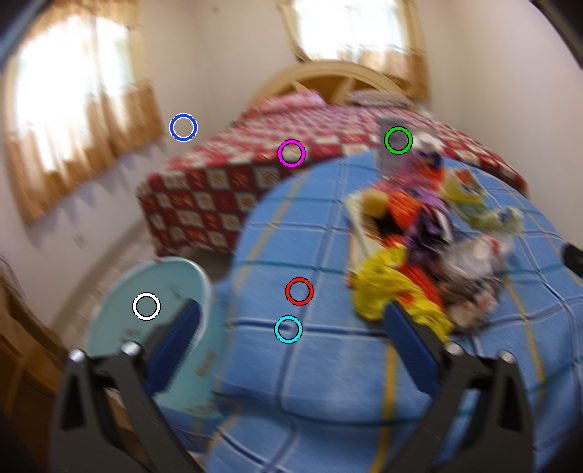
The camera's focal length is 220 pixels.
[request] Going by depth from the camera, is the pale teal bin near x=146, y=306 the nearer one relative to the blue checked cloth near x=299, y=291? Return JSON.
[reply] {"estimate": false}
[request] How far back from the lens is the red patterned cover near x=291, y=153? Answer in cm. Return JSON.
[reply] {"estimate_cm": 68.2}
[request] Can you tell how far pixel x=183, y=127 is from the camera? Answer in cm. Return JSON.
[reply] {"estimate_cm": 207.0}
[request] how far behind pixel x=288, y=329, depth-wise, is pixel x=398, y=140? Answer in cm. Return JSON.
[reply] {"estimate_cm": 18.3}
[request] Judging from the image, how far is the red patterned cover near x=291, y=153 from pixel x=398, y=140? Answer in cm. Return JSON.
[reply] {"estimate_cm": 38.7}
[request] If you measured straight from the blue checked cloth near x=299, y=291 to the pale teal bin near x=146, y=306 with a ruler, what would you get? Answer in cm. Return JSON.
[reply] {"estimate_cm": 29.2}
